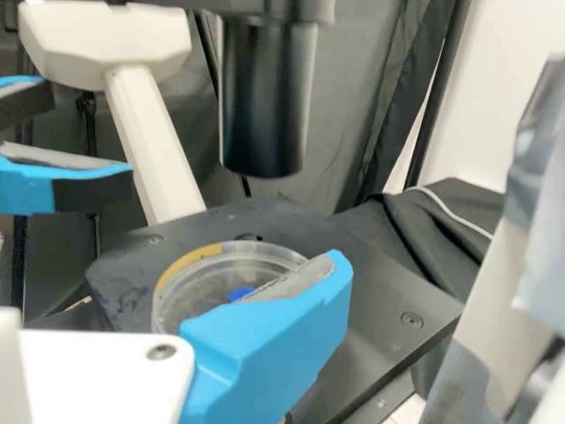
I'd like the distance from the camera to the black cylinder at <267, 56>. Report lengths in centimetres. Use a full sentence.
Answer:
In camera coordinates, the black cylinder at <267, 56> has a depth of 16.6 centimetres.
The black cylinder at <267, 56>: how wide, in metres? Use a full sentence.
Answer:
Side to side, the width of the black cylinder at <267, 56> is about 0.042 metres.
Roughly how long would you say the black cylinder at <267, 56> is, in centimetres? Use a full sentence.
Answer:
Along its longest axis, the black cylinder at <267, 56> measures 6.9 centimetres.
